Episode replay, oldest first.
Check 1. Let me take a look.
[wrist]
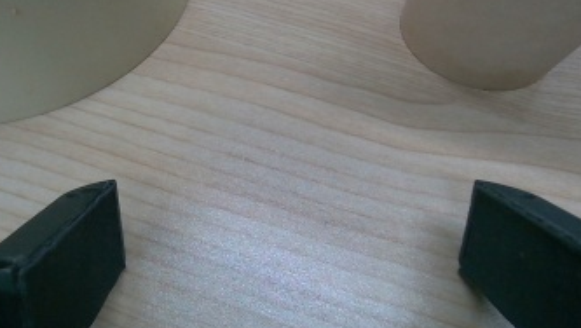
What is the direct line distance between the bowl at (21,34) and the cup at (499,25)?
126 mm
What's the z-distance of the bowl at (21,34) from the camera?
92 mm
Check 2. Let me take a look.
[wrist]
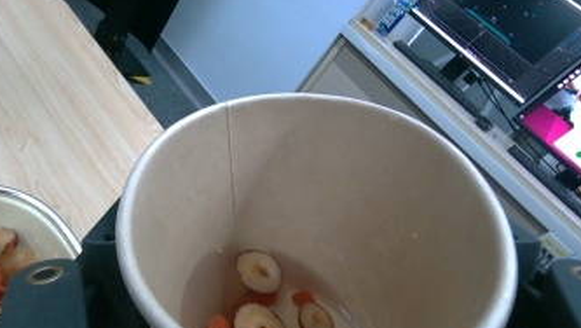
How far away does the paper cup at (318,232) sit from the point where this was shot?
125 mm
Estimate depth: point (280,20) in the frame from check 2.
1512 mm
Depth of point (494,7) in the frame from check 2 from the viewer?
1511 mm
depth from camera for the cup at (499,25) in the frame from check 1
107 mm
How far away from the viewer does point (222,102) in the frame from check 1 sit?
123 mm
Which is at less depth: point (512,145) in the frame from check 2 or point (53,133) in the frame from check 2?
point (53,133) in the frame from check 2
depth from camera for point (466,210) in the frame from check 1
111 mm
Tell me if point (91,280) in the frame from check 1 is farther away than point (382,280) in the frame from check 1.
no
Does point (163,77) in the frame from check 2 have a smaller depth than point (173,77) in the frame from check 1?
no
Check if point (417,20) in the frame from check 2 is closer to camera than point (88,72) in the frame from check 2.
no
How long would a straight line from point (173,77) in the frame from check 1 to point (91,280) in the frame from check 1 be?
77 mm
